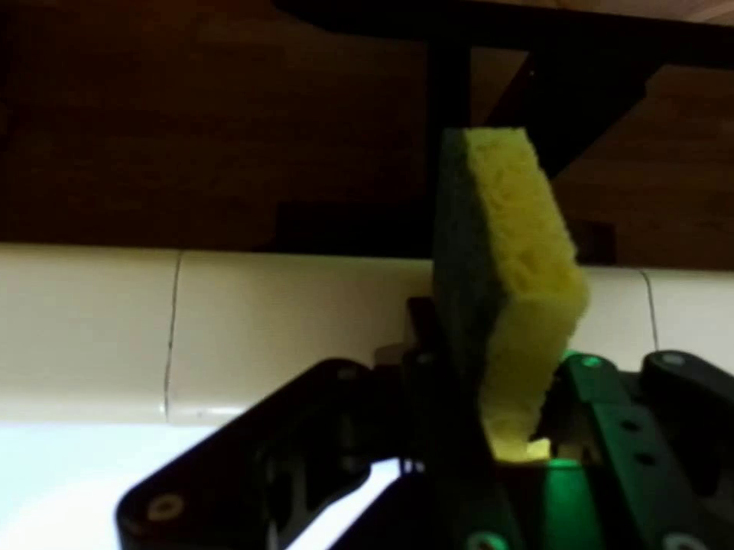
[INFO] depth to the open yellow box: Open yellow box not visible.
[INFO] sponge visible: Yes.
